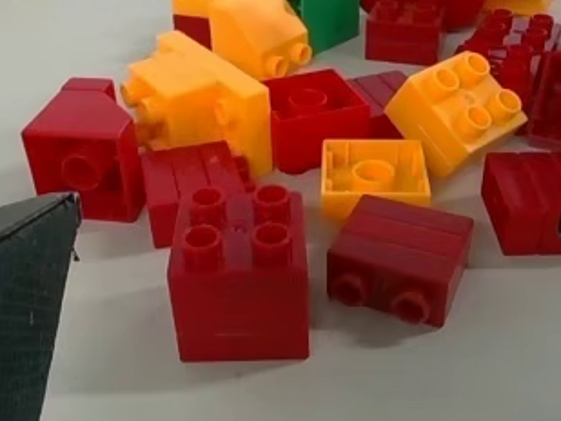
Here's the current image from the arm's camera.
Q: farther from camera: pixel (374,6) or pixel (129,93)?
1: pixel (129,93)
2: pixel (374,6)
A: 2
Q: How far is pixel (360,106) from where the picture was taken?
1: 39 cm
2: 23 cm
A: 2
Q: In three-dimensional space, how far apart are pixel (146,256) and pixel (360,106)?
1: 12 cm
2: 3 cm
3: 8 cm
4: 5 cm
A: 3
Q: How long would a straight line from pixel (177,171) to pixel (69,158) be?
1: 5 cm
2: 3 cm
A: 2
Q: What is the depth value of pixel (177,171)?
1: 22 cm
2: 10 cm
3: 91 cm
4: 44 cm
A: 1
